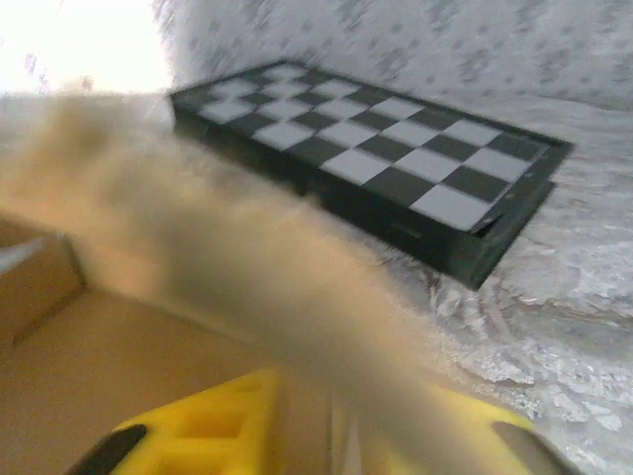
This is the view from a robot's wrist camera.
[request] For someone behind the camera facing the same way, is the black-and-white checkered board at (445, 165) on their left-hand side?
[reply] no
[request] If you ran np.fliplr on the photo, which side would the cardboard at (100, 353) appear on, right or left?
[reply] right
